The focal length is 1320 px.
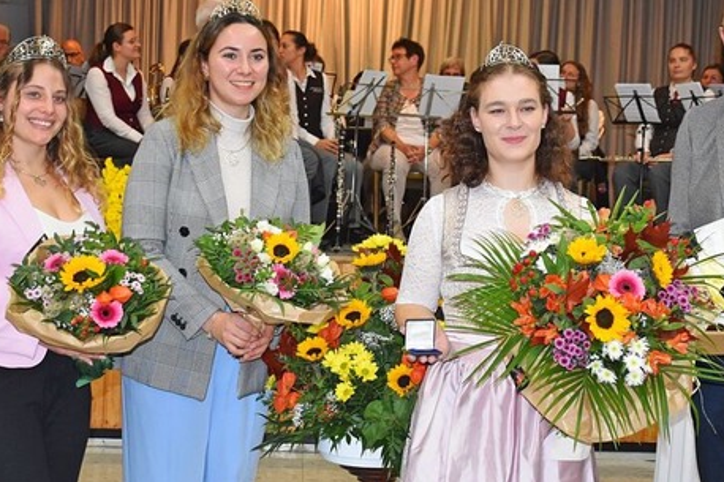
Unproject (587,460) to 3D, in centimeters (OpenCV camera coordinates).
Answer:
(52, 50, 301)

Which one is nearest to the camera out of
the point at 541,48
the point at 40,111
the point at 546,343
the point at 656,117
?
the point at 546,343

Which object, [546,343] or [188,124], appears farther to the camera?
[188,124]

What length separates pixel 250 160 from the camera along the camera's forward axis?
3.45 metres

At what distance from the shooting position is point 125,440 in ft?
11.0

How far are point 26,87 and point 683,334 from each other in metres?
1.66

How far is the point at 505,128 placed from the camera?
3082 mm

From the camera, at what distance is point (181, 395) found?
327 centimetres

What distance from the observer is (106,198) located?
135 inches

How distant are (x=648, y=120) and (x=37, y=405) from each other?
27.8 ft

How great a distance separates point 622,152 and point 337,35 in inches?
132

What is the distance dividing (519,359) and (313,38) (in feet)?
38.5

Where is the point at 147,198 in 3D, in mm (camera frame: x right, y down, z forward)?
(-533, -106, 3306)

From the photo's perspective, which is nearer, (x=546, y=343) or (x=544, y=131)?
(x=546, y=343)

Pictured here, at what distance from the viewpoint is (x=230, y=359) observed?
3348 mm

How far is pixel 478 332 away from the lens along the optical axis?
9.12 ft

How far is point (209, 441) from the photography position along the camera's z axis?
3.34 metres

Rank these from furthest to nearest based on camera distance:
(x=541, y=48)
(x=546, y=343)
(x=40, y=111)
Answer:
(x=541, y=48) → (x=40, y=111) → (x=546, y=343)

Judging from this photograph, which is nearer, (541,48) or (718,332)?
(718,332)

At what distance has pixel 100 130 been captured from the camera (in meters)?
9.08

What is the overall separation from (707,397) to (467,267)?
0.69 m

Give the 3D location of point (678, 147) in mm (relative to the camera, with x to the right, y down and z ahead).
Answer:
(822, -242, 3411)

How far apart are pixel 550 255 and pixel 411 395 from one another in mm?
924
